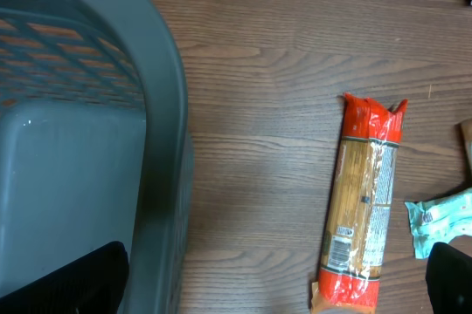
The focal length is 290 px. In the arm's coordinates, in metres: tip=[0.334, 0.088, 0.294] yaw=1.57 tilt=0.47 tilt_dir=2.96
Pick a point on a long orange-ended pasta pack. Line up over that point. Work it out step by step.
Long orange-ended pasta pack: pixel (346, 287)
Spot straight below the gripper: (251, 182)
Gap right in the image ≈ 0.127 m
Gap up in the image ≈ -0.137 m
Image right, in the arm's axes = (cos(yaw), sin(yaw)) = (cos(1.57), sin(1.57)) = (0.001, 1.000)
Image up, in the arm's axes = (-sin(yaw), cos(yaw)) = (-1.000, 0.001)
Move = gap right × image right + gap up × image up = 0.127 × (0.001, 1.000) + (-0.137) × (-1.000, 0.001) = (0.137, 0.127) m
Goal = tip + move = (0.334, 0.088) + (0.137, 0.127) = (0.471, 0.215) m
Distance to move = √(0.137² + 0.127²) = 0.187 m
Lined up before the move (within 0.02 m)? 0.187 ≥ 0.02, so no
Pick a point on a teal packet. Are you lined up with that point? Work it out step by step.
Teal packet: pixel (465, 214)
Spot straight below the gripper: (251, 182)
Gap right in the image ≈ 0.290 m
Gap up in the image ≈ -0.039 m
Image right, in the arm's axes = (cos(yaw), sin(yaw)) = (cos(1.57), sin(1.57)) = (0.001, 1.000)
Image up, in the arm's axes = (-sin(yaw), cos(yaw)) = (-1.000, 0.001)
Move = gap right × image right + gap up × image up = 0.290 × (0.001, 1.000) + (-0.039) × (-1.000, 0.001) = (0.039, 0.290) m
Goal = tip + move = (0.334, 0.088) + (0.039, 0.290) = (0.373, 0.378) m
Distance to move = √(0.039² + 0.290²) = 0.293 m
Lined up (within 0.02 m)? 0.293 ≥ 0.02, so no
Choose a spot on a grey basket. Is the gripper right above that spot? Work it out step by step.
Grey basket: pixel (90, 109)
Spot straight below the gripper: (251, 182)
Gap right in the image ≈ -0.207 m
Gap up in the image ≈ 0.094 m
Image right, in the arm's axes = (cos(yaw), sin(yaw)) = (cos(1.57), sin(1.57)) = (0.001, 1.000)
Image up, in the arm's axes = (-sin(yaw), cos(yaw)) = (-1.000, 0.001)
Move = gap right × image right + gap up × image up = -0.207 × (0.001, 1.000) + 0.094 × (-1.000, 0.001) = (-0.094, -0.207) m
Goal = tip + move = (0.334, 0.088) + (-0.094, -0.207) = (0.240, -0.119) m
Distance to move = √((-0.094)² + (-0.207)²) = 0.227 m
Lined up (within 0.02 m)? 0.227 ≥ 0.02, so no
